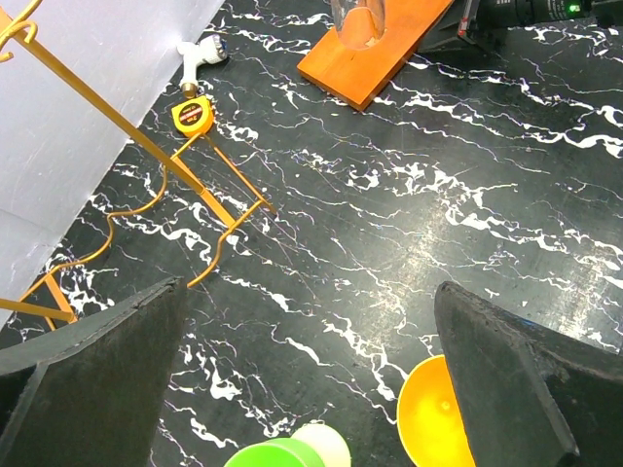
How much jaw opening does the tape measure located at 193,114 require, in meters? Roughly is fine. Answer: approximately 0.06 meters
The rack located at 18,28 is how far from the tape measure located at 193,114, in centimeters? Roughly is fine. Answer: approximately 36 centimeters
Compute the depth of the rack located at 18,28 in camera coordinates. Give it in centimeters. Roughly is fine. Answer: approximately 27 centimeters
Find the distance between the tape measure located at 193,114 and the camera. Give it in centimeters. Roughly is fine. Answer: approximately 62 centimeters
